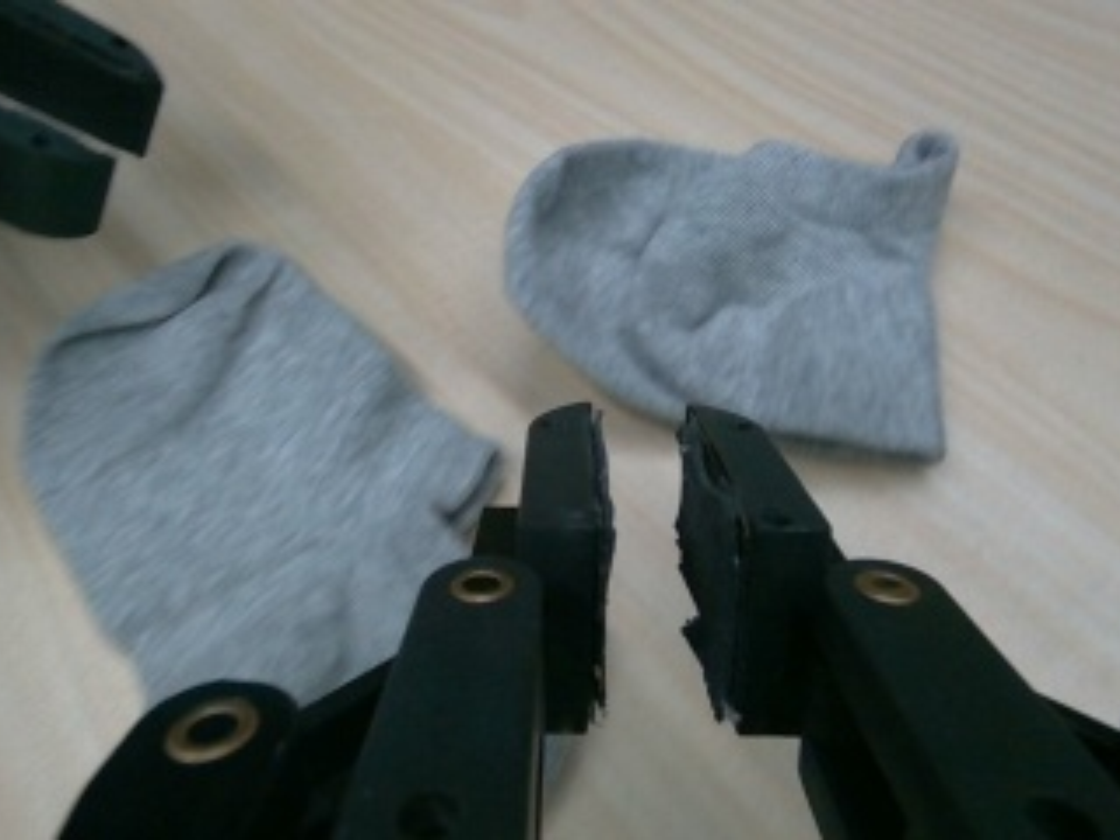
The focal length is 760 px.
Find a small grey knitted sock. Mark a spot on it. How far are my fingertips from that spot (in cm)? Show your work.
Where the fingertips would meet: pixel (633, 463), depth: about 11.2 cm
Small grey knitted sock: pixel (719, 271), depth: about 16.4 cm
Ahead = object depth - fingertip depth = 16.4 - 11.2 = 5.2 cm
Right of the fingertips: about 2.3 cm
Down from the fingertips: about -3.8 cm
Straight-line distance = sqrt(ahead^2 + right^2 + down^2) = sqrt(5.2^2 + 2.3^2 + (-3.8)^2) = 6.8 cm
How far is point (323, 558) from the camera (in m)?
0.156
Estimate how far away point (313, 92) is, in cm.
22.6
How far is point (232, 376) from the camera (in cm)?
17.8
